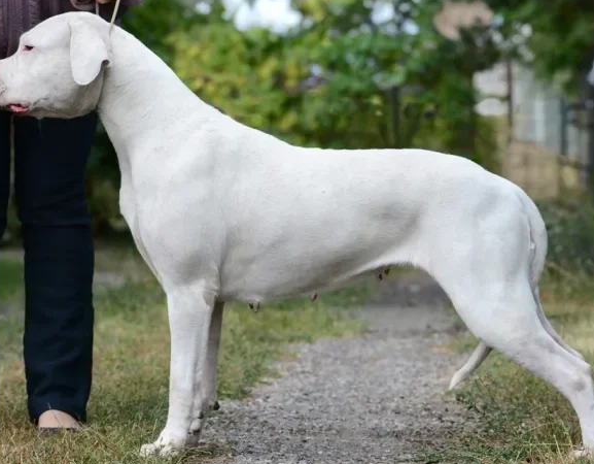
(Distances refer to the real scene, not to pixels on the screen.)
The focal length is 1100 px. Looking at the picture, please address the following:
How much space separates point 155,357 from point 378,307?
2820 mm

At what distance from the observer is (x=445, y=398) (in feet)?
16.7

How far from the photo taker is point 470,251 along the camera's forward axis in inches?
143

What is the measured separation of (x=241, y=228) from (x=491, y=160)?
861cm

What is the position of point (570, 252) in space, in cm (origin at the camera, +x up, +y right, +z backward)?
(-16, 214, -855)

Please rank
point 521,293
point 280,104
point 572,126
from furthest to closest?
point 572,126 → point 280,104 → point 521,293

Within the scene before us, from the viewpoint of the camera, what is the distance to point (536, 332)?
3.65 metres

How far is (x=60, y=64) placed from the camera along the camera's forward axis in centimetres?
382

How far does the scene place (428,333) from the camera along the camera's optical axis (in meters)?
7.27

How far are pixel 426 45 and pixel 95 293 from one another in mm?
3403

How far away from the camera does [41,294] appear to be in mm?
4346

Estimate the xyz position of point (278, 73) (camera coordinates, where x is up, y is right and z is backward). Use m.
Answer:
(1.37, -0.16, -9.55)

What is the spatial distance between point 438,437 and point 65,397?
148cm

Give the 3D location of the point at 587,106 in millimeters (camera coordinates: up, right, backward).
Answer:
(1730, 4016, -15163)

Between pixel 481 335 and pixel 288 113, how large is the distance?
19.1 feet

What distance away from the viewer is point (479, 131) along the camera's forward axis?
470 inches

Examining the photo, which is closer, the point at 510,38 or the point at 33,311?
the point at 33,311

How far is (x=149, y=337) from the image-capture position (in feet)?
21.9

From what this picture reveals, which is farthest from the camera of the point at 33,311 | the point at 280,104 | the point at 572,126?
the point at 572,126

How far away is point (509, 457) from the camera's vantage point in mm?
3800

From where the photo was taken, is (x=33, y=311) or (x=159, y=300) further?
(x=159, y=300)

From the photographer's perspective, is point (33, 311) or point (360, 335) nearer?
point (33, 311)

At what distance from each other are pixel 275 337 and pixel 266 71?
3.26 metres
